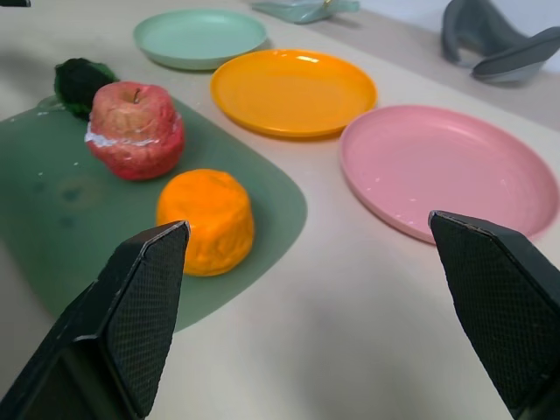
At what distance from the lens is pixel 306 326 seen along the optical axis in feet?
0.71

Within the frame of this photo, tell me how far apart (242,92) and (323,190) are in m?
0.19

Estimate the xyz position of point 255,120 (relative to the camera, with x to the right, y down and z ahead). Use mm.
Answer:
(-21, -98, 376)

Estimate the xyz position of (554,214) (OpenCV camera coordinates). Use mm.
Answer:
(228, 4, 279)

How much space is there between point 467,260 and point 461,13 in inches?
23.52

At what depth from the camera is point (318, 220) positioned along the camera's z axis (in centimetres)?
28.2

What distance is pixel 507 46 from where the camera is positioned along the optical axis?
0.49 metres

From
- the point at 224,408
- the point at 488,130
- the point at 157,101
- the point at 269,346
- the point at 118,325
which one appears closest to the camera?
the point at 118,325

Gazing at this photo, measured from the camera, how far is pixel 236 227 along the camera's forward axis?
0.731ft

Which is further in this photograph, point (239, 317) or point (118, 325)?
point (239, 317)

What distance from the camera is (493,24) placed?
50.5 cm

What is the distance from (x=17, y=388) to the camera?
0.05 m

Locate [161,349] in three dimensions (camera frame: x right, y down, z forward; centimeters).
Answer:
(-2.6, 3.1, 7.7)

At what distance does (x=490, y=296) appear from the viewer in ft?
0.24

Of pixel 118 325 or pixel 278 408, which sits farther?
pixel 278 408

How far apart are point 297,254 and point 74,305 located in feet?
0.67

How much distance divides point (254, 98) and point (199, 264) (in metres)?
0.25

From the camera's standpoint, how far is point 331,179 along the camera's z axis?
0.32m

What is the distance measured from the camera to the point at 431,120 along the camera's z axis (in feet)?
1.24

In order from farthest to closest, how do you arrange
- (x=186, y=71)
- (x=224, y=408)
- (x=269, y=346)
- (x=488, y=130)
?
(x=186, y=71) > (x=488, y=130) > (x=269, y=346) > (x=224, y=408)

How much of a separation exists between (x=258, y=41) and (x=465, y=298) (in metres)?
0.52

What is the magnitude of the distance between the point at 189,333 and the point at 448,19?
1.963 ft

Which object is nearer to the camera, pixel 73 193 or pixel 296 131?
pixel 73 193
